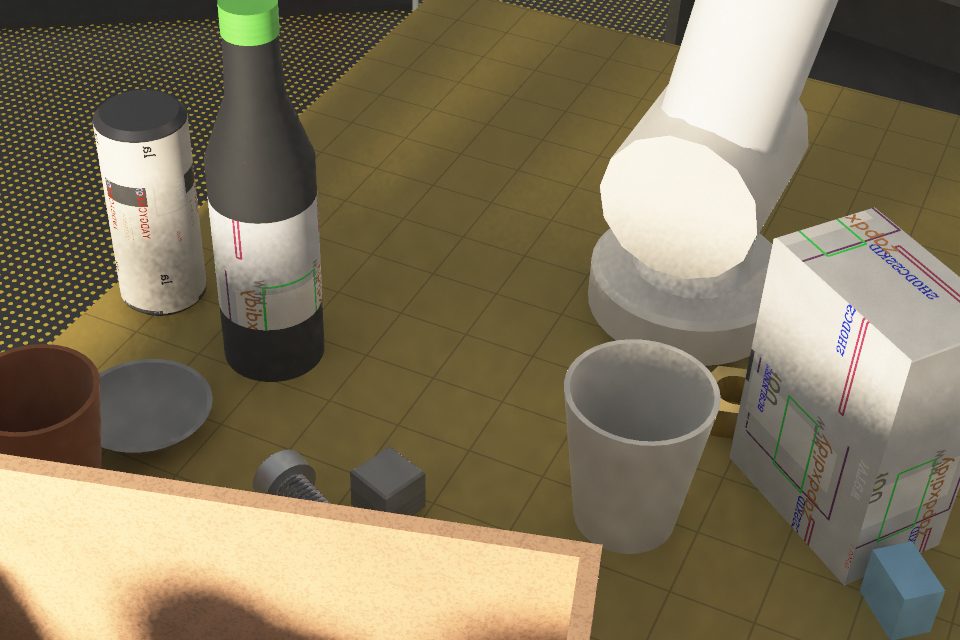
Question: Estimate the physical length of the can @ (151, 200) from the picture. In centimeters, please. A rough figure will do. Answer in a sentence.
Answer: The span of the can @ (151, 200) along its longest direction is 14 cm.

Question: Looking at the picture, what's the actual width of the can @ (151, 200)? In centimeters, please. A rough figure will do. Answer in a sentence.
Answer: The can @ (151, 200) is approximately 5 cm in width.

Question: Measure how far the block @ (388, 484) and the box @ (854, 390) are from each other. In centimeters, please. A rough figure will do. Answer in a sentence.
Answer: A string stretched from the block @ (388, 484) to the box @ (854, 390) would measure 24 cm.

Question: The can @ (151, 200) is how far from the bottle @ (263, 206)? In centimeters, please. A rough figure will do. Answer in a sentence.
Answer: Between the bottle @ (263, 206) and the can @ (151, 200), the distance is 10 cm.

